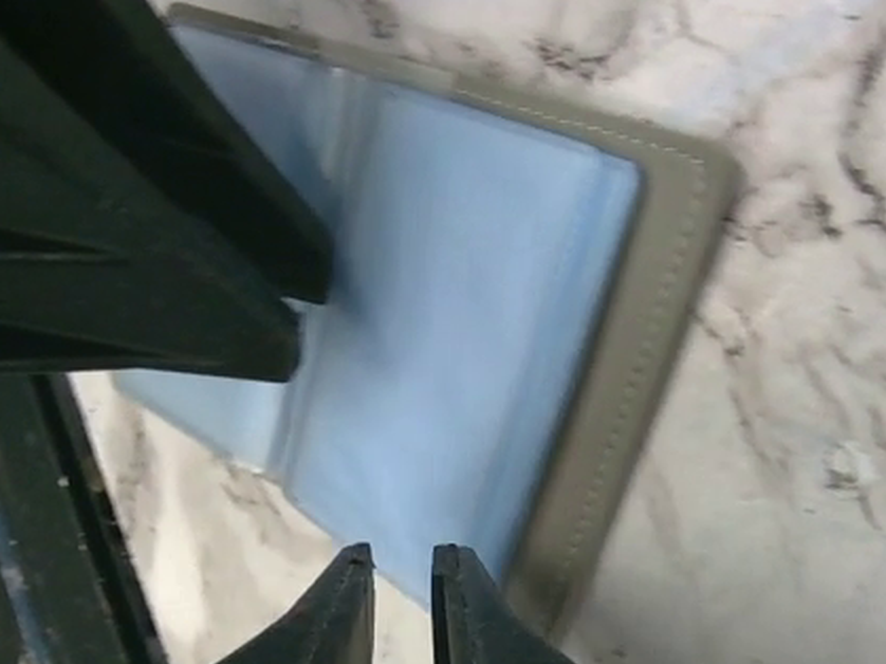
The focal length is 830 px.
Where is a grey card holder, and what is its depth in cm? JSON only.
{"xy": [525, 237], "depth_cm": 15.0}
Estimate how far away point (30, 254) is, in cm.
13.6
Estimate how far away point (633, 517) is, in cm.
15.2
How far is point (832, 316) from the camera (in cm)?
12.6
